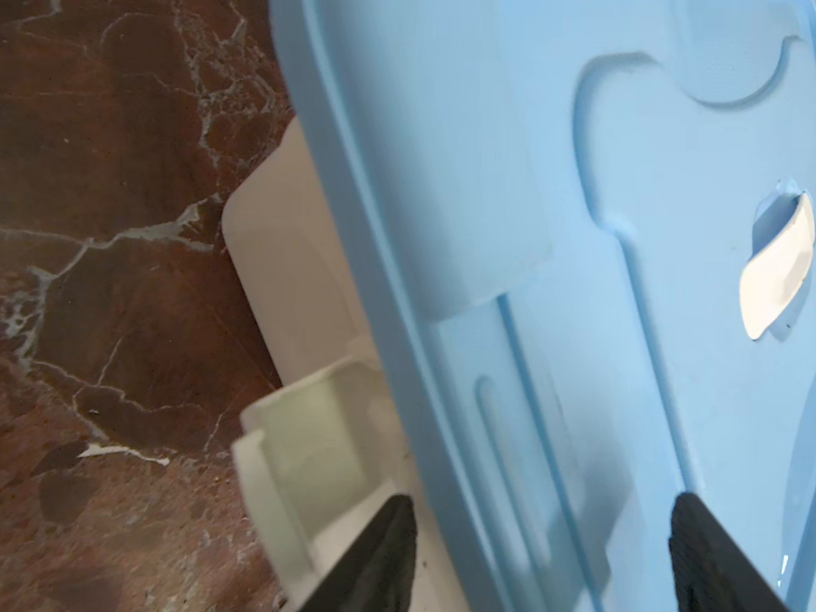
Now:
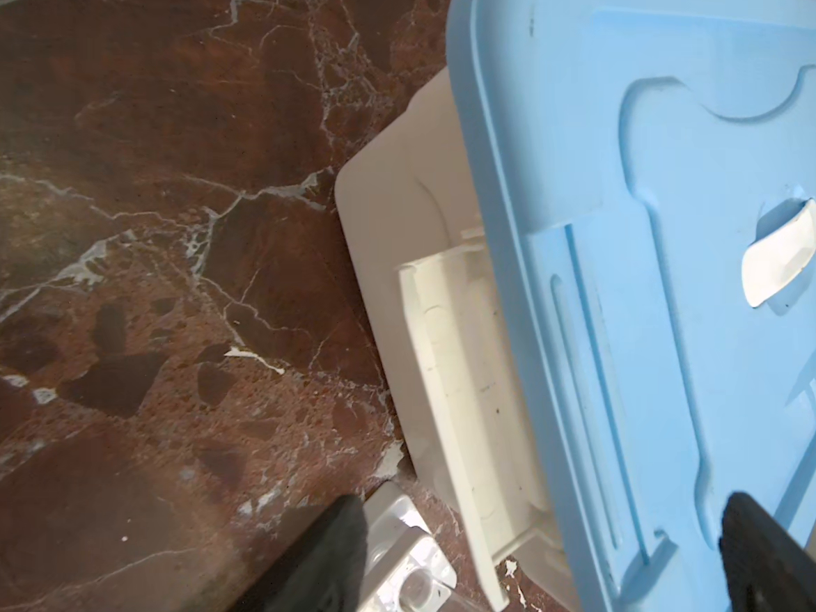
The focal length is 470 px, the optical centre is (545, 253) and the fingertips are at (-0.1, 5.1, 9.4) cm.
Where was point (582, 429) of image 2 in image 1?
[540, 603]
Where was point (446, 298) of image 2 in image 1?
[344, 432]
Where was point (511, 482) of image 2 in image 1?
out of view
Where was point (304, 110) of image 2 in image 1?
[174, 124]
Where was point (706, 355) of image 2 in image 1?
[705, 424]
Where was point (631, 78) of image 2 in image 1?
[588, 54]
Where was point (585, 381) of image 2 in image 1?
[541, 530]
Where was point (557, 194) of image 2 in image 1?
[474, 254]
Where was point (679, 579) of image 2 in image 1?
out of view
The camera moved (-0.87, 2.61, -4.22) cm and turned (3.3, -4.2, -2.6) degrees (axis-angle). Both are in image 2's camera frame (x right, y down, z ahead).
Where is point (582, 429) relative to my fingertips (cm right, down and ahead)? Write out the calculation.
Match in image 1: (540, 603)
Lens distortion: small
With the camera's turn undone = (540, 603) rotated by (-3.3, 4.2, 2.6) degrees = (558, 647)
Disparity in y = 647 - 429 = 218 px
Pixels from centre = 647 - 253 = 394 px
Depth = (focal length * move down - pixels from centre * move ahead) / disparity = (470 * 2.61 - 394 * (-4.22)) / 218 = (1226.7 - (-1662.68)) / 218 = 2889.38 / 218 = 13.3 cm
Right of the camera ~ 1.1 cm
Down from the camera ~ 4.7 cm
From the fingertips = (right, down, depth) - fingertips = (1.1, 4.7, 13.3) - (-0.1, 5.1, 9.4) = (1.2, -0.4, 3.9) cm
Between the fingers? no
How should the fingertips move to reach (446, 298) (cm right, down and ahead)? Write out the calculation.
Match in image 1: (344, 432)
Lens distortion: small
With the camera's turn undone = (344, 432) rotated by (-3.3, 4.2, 2.6) degrees = (371, 449)
Disparity in y = 449 - 298 = 151 px
Pixels from centre = 449 - 253 = 196 px
Depth = (focal length * move down - pixels from centre * move ahead) / disparity = (470 * 2.61 - 196 * (-4.22)) / 151 = (1226.7 - (-827.12)) / 151 = 2053.82 / 151 = 13.6 cm
Right of the camera = (x - centre x) * depth / focal length = (446 - 545) * 13.6 / 470 = -2.9 cm
Down from the camera = (y - centre y) * depth / focal length = (298 - 253) * 13.6 / 470 = 1.3 cm
From the fingertips = (right, down, depth) - fingertips = (-2.9, 1.3, 13.6) - (-0.1, 5.1, 9.4) = (-2.8, -3.8, 4.2) cm
Between the fingers? no
